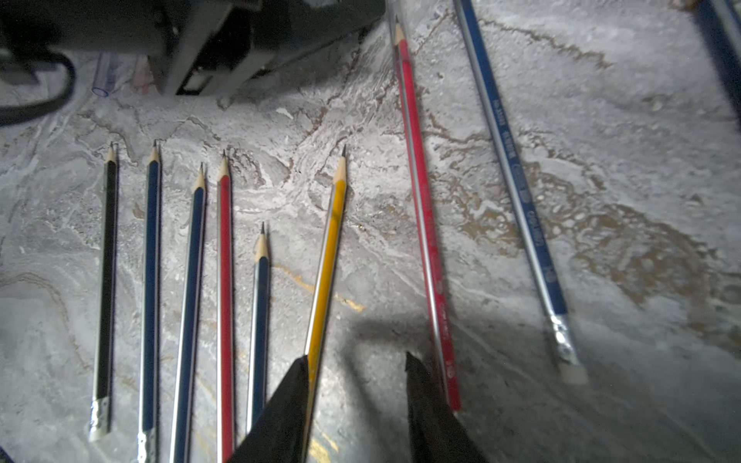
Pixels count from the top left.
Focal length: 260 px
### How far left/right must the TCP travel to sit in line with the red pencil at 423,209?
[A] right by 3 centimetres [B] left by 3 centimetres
A

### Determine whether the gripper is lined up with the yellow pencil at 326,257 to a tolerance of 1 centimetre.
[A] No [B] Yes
A

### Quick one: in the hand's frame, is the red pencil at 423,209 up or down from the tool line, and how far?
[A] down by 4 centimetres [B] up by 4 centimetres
B

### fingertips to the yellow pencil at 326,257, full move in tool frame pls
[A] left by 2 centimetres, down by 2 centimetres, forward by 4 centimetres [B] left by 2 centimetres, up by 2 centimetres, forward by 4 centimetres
B

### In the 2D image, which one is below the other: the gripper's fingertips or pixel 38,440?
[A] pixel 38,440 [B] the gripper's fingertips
A

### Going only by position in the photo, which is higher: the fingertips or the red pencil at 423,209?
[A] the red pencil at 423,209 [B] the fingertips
A

